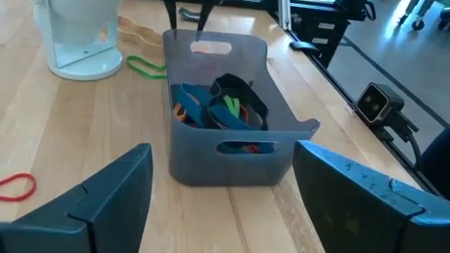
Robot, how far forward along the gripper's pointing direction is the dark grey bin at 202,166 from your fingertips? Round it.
approximately 16 cm
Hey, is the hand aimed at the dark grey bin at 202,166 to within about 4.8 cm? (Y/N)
N
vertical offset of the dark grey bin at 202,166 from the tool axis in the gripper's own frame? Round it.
11 cm down
